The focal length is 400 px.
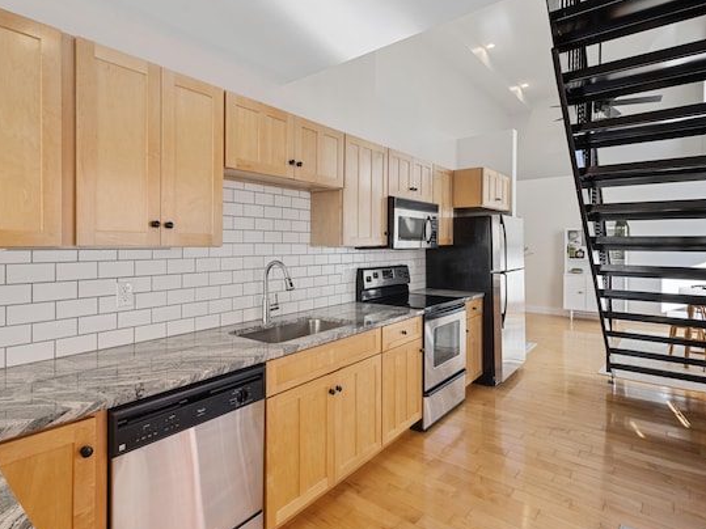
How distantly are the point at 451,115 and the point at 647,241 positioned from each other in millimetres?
3199

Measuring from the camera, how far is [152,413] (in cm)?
142

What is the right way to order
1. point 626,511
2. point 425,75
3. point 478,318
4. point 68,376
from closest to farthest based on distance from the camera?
point 68,376, point 626,511, point 478,318, point 425,75

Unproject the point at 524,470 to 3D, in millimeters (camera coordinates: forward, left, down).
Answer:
(2630, -1117, 1344)

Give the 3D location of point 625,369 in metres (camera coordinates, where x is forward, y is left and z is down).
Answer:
(3.85, -2.60, 1.01)

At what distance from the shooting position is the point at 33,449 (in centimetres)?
114

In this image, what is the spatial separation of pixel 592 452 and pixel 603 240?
5.04 ft

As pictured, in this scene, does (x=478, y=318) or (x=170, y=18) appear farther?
(x=478, y=318)

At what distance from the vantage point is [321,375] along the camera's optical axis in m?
2.15

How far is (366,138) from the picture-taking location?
11.9ft

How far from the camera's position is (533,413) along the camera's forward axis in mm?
3522

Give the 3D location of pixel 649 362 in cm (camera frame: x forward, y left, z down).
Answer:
(470, -344, 113)

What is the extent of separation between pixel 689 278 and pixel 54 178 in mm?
3829

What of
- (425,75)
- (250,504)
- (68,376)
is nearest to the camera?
(68,376)

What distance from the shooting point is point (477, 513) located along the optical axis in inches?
86.7

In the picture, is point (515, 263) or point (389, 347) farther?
point (515, 263)

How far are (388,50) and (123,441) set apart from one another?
4021 millimetres

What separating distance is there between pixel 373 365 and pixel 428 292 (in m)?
1.69

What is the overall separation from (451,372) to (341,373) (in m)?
1.51

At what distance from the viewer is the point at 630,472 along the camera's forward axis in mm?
2653

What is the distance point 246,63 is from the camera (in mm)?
2445

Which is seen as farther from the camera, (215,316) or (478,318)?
(478,318)

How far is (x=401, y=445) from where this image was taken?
9.66 ft
